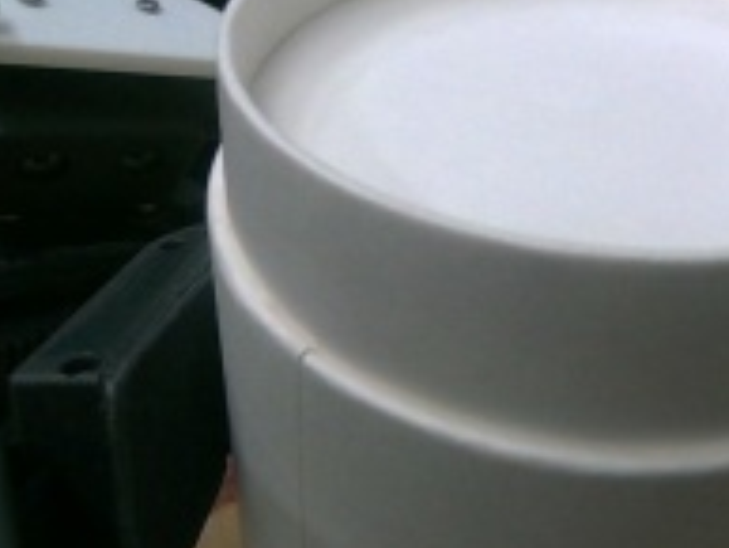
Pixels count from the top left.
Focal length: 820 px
<question>The spot at <24, 262> — depth?</question>
<answer>7.1 inches</answer>
<question>how about the spot at <334, 470>, is it farther than 4 inches from the camera
(yes/no)</question>
<answer>no</answer>
<question>Based on this photo, what's the distance between the spot at <334, 470> and the spot at <708, 137>?</question>
<answer>1.6 inches</answer>
<question>Judging by depth only, is the spot at <77, 92> nearer to the viewer than the spot at <708, 137>? (yes/no)</question>
<answer>no</answer>
<question>Kindly provide the distance between the spot at <277, 69> and the spot at <77, 92>.</question>
<answer>4.4 inches</answer>
<question>Depth reading at the spot at <685, 202>?</question>
<answer>2.4 inches</answer>
<question>If you stretched a string from the spot at <576, 209> straight to the spot at <24, 262>, how long would it be?</question>
<answer>5.8 inches</answer>
<question>Depth to the spot at <576, 209>, please.</question>
<answer>2.4 inches</answer>
